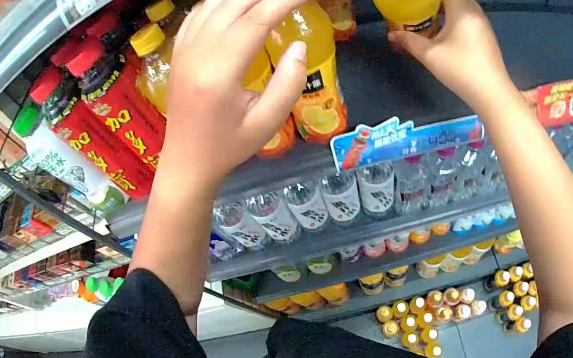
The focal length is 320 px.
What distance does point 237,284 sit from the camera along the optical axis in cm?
90.0

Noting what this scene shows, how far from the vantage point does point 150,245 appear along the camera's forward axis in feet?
0.843

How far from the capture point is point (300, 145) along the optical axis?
15.57 inches

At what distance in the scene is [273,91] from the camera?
0.607 feet

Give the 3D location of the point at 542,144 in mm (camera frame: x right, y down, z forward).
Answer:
(210, -37, 208)

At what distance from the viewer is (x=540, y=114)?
34.1cm

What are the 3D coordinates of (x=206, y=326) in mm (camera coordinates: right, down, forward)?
(-296, 502, 1027)

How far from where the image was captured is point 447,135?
367mm

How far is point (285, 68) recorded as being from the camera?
7.26 inches

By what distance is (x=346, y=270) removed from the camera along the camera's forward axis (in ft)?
3.105

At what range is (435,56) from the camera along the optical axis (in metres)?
0.249

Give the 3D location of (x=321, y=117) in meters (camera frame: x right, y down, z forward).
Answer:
(0.036, -0.068, 0.348)

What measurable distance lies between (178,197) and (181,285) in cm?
9.7
